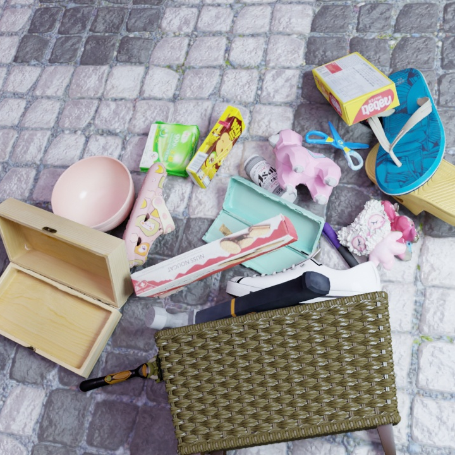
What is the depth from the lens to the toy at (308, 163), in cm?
100.2
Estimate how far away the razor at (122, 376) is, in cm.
94.9
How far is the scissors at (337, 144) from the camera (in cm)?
101.0
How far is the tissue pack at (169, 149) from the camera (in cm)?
110.2
